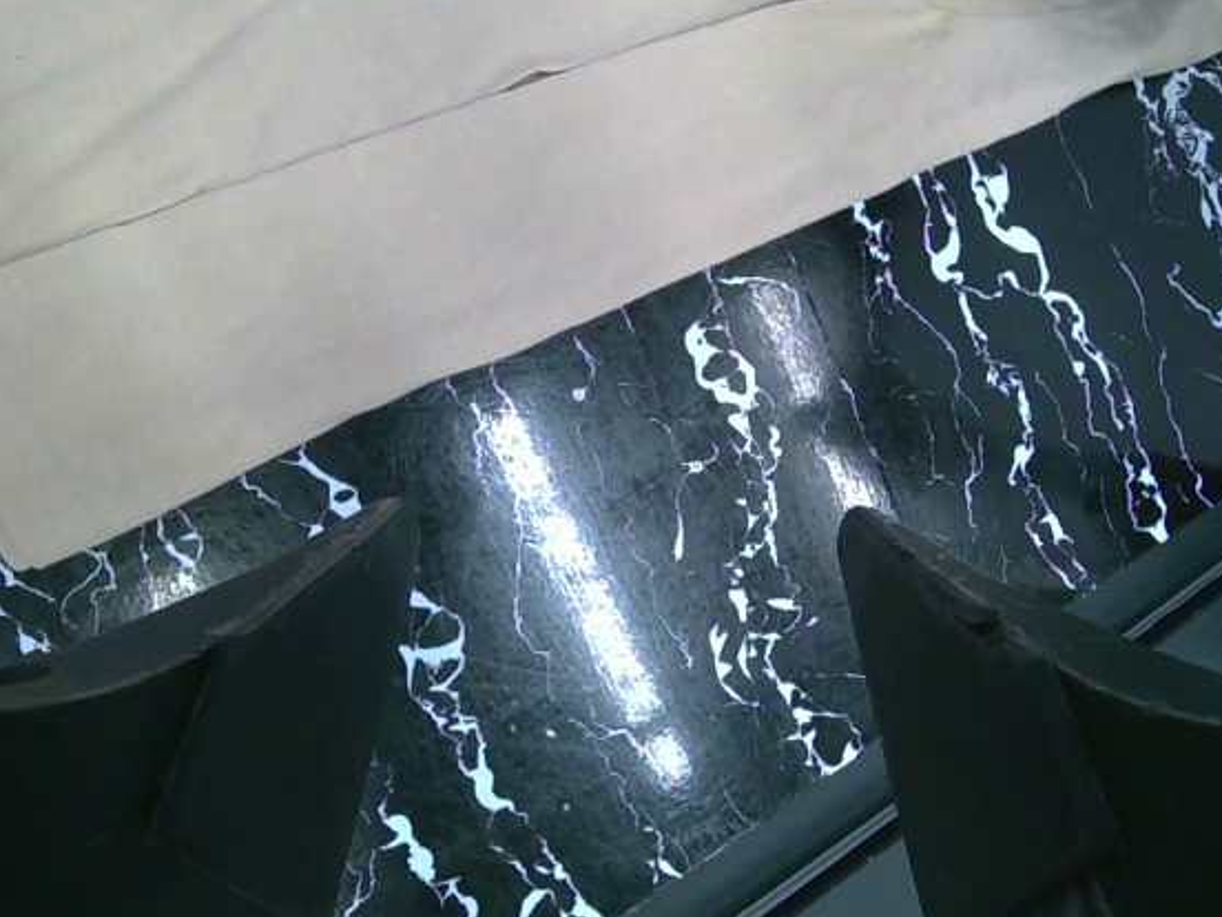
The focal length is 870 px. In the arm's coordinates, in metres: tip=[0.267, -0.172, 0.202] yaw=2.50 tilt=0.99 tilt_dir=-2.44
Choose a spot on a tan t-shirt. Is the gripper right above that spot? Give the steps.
Tan t-shirt: pixel (481, 138)
Where the gripper would land: (470, 499)
Error right in the image ≈ -0.001 m
Error up in the image ≈ 0.139 m
Image right, in the arm's axes = (cos(yaw), sin(yaw)) = (cos(2.50), sin(2.50)) = (-0.801, 0.598)
Image up, in the arm's axes = (-sin(yaw), cos(yaw)) = (-0.598, -0.801)
Move = error right · image right + error up · image up = -0.001 · (-0.801, 0.598) + 0.139 · (-0.598, -0.801) = (-0.082, -0.112) m
Goal = tip + move = (0.267, -0.172) + (-0.082, -0.112) = (0.185, -0.284) m
Length of the move = √((-0.082)² + (-0.112)²) = 0.139 m
Lined up (within 0.02 m)? 0.139 ≥ 0.02, so no
